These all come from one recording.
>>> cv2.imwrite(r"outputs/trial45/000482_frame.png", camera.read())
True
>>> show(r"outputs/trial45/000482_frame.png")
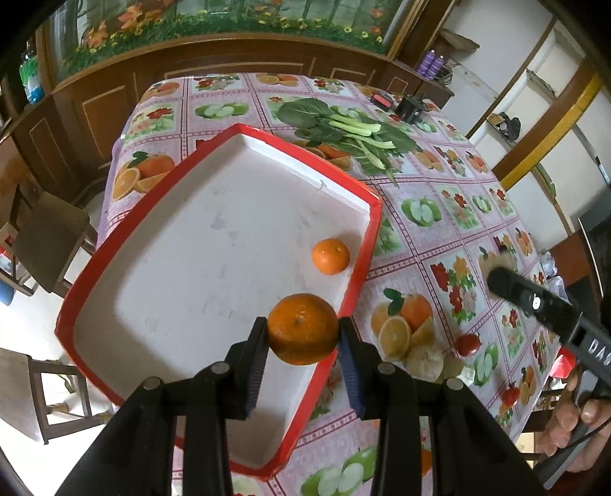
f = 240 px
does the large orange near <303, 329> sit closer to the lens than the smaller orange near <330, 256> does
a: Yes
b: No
a
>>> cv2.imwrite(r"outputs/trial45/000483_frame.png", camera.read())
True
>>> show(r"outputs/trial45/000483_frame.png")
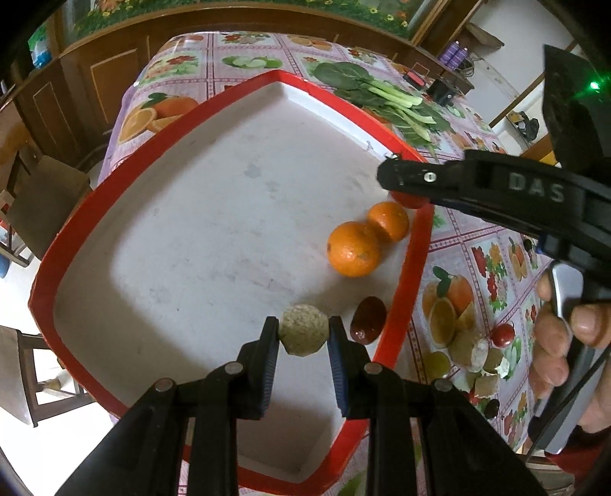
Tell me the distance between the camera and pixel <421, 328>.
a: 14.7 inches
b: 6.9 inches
b
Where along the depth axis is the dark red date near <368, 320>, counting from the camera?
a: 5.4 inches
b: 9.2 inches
a
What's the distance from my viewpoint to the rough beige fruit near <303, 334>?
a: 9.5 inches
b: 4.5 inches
b
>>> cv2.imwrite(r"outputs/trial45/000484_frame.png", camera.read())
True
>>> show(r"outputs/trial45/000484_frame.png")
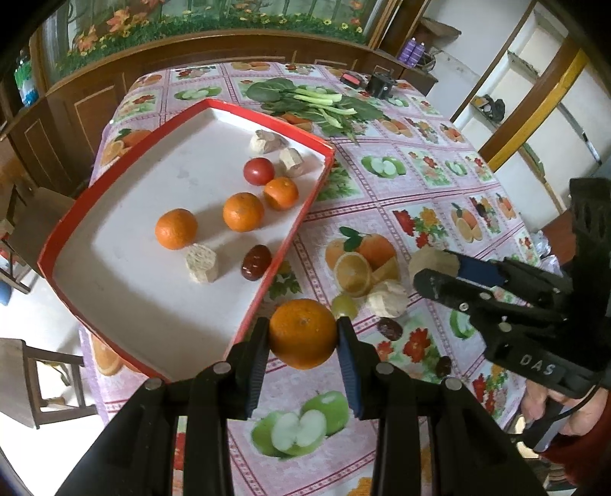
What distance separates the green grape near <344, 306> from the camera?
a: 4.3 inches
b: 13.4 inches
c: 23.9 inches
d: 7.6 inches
d
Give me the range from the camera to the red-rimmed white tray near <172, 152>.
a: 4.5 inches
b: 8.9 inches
b
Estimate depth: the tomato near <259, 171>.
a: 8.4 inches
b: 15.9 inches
a
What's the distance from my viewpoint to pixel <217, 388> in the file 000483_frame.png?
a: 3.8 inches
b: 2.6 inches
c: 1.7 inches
b
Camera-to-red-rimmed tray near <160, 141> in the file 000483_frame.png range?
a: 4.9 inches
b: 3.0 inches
a
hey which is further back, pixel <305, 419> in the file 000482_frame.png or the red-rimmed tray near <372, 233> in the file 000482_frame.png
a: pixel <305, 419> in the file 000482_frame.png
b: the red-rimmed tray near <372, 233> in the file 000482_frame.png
b
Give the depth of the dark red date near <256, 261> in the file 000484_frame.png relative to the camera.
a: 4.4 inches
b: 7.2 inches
b
